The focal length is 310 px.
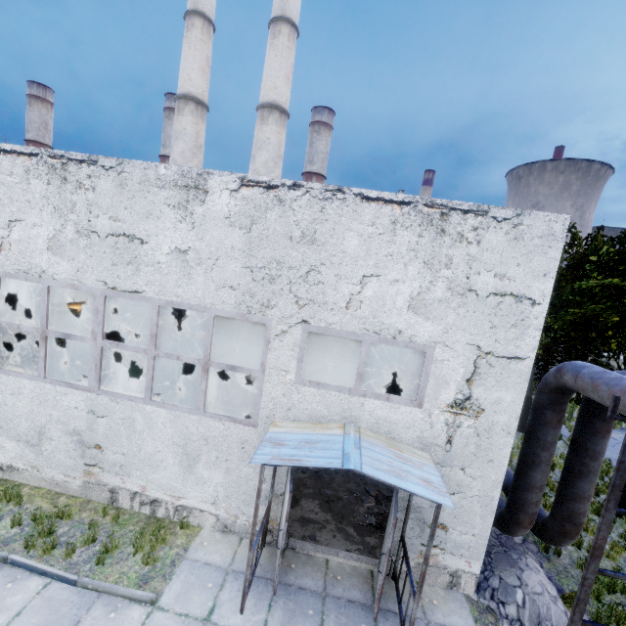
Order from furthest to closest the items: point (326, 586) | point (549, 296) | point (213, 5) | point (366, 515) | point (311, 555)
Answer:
point (213, 5) > point (366, 515) > point (311, 555) > point (326, 586) > point (549, 296)

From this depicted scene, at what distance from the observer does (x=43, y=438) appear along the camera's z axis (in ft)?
25.0

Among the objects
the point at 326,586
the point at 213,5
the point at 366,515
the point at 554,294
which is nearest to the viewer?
the point at 326,586

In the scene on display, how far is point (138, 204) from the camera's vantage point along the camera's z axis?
666cm

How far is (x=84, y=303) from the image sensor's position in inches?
674

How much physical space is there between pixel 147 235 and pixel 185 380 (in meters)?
9.30

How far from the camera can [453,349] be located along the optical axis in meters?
6.20

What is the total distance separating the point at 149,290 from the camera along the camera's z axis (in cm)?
685

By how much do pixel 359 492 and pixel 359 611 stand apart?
10.8 feet

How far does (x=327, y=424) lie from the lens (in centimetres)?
652

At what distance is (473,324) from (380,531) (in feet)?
18.9

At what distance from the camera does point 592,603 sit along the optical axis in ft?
21.9

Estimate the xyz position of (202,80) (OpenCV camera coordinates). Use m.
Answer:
(-8.91, -18.81, 25.34)

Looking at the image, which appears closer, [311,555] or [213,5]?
[311,555]

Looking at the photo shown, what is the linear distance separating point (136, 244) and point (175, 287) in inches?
49.4

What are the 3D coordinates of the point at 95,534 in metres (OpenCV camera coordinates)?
(-4.57, 4.66, 6.58)

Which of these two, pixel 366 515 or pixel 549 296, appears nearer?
pixel 549 296

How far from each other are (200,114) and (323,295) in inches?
1051

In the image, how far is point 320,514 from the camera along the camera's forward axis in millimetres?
8195

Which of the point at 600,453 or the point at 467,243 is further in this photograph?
the point at 600,453

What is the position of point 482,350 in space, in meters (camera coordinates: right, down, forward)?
(3.33, 0.74, 6.14)

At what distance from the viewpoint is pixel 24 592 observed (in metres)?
5.50

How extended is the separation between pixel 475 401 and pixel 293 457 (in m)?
3.76
